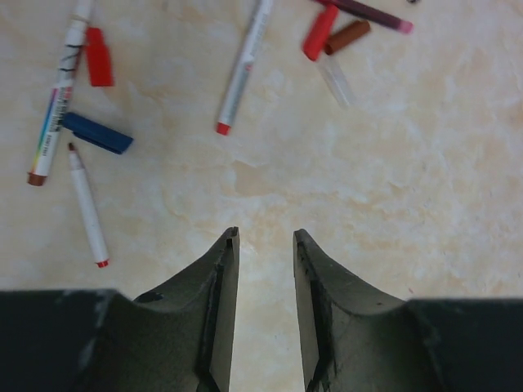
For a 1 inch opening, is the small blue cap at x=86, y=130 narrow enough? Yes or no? yes
